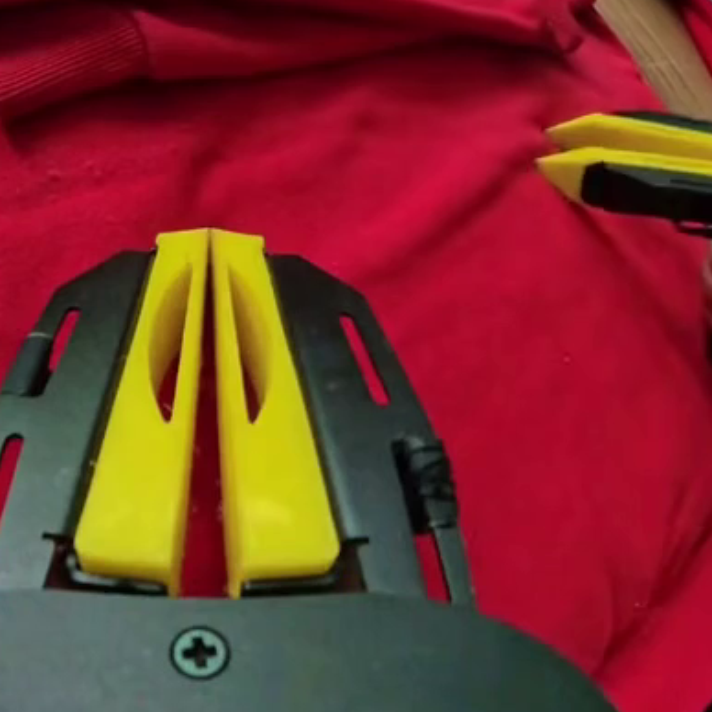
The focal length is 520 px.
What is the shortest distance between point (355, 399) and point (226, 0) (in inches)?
7.88

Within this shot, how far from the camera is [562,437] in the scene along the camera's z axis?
23.6 cm

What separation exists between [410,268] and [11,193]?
158 millimetres

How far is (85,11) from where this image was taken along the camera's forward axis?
0.15 meters

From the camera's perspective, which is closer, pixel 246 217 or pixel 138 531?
pixel 138 531

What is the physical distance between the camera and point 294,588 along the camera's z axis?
0.231 feet

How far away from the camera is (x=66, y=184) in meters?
0.15

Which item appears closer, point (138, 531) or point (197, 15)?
point (138, 531)

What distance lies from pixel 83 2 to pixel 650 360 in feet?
1.12

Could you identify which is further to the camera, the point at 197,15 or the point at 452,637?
the point at 197,15

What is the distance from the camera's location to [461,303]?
0.743 feet

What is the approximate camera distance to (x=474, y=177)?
0.26m

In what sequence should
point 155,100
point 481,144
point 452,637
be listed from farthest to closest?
point 481,144
point 155,100
point 452,637

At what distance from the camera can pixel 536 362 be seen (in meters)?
0.24

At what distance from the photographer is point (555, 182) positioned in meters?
0.29

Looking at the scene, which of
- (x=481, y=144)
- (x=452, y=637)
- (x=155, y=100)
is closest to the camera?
(x=452, y=637)

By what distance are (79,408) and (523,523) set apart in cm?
18.9

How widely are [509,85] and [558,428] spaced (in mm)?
213

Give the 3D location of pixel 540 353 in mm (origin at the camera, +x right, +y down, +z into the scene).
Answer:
(86, 1, 243)

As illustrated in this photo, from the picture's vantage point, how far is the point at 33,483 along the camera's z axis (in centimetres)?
6.4

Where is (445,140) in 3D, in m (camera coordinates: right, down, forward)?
(0.050, -0.108, 0.257)

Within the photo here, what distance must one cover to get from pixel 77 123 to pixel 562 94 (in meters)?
0.33

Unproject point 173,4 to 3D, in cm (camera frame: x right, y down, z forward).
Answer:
(-6.9, -14.5, 17.2)
